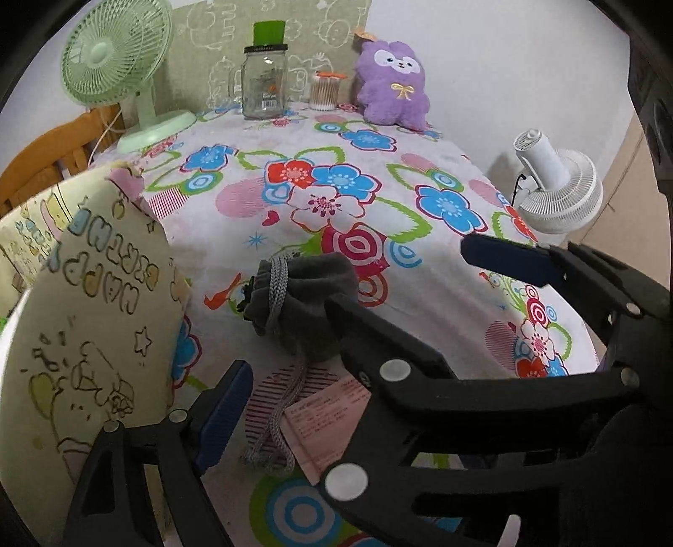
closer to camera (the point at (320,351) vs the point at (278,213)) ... The point at (320,351)
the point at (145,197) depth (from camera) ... 208 mm
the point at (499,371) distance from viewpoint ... 141 mm
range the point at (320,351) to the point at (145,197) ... 254 mm
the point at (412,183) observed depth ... 259 mm
